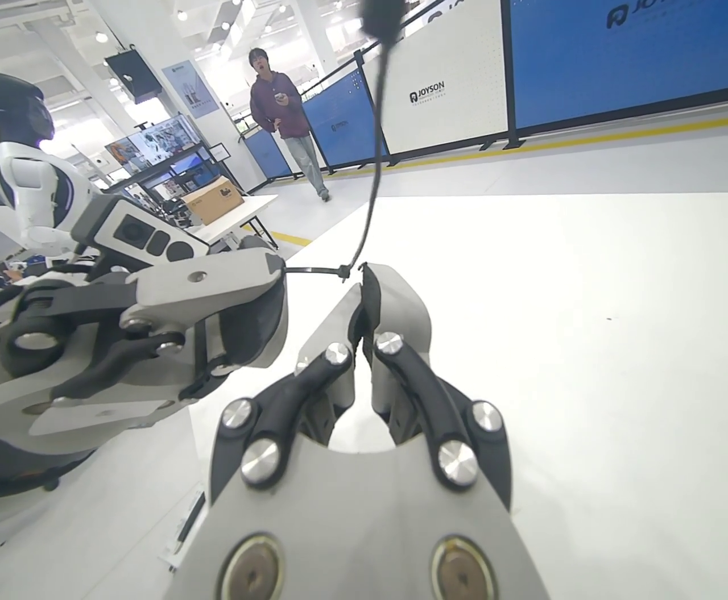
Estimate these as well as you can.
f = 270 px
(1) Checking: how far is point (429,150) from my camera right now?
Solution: The camera is 260.2 cm from point (429,150).
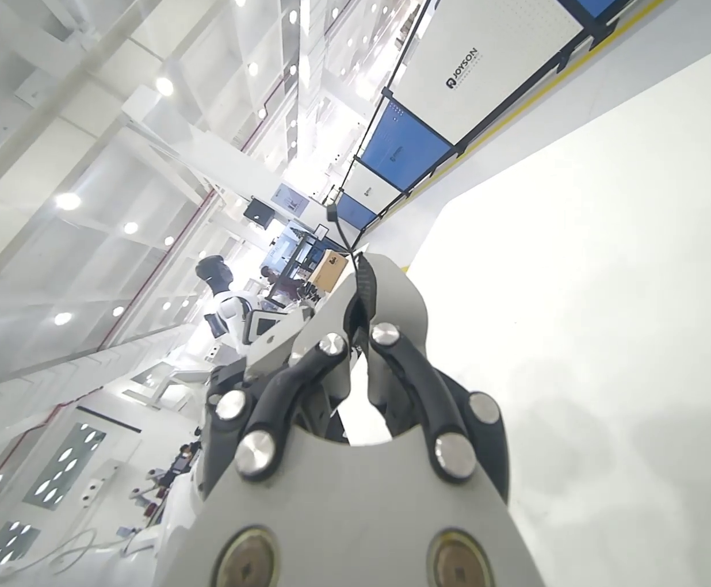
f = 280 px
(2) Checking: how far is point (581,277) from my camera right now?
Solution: The camera is 23.8 cm from point (581,277).
